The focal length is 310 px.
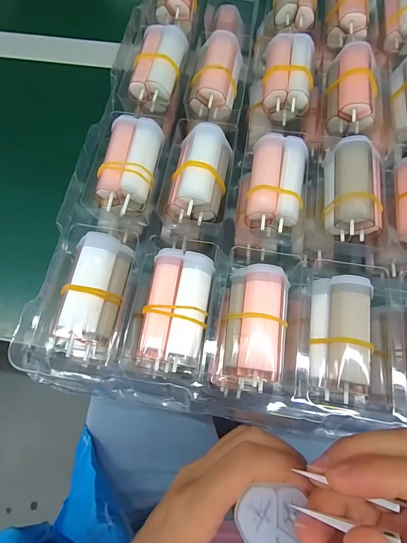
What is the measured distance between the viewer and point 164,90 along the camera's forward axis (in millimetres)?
241

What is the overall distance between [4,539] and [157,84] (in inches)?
13.29

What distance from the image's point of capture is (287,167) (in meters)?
0.205

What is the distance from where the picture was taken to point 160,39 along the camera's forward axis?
0.249 meters

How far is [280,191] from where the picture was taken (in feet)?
0.648

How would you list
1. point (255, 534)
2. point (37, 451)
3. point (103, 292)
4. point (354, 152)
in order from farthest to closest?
point (37, 451), point (354, 152), point (103, 292), point (255, 534)

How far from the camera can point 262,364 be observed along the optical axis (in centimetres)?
16.3

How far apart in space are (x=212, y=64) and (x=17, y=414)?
973 millimetres

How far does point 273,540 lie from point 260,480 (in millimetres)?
25

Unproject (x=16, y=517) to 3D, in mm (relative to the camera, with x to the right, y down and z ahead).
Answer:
(-453, 594, 741)

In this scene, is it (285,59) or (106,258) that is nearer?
(106,258)

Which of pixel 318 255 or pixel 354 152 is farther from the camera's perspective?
pixel 318 255

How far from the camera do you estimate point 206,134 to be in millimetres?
215

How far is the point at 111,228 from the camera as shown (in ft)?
0.789

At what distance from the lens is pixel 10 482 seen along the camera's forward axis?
30.63 inches

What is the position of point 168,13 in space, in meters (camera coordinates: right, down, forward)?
(-0.032, -0.233, 0.278)

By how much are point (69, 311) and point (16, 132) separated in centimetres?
117.2

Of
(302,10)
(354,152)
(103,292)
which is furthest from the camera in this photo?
(302,10)

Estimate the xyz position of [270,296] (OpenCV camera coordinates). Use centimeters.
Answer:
(3.8, 1.4, 17.4)

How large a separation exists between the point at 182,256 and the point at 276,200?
70mm

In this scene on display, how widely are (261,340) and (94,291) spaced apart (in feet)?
0.328

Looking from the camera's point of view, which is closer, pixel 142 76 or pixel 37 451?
pixel 142 76

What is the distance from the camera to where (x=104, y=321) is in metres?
0.184
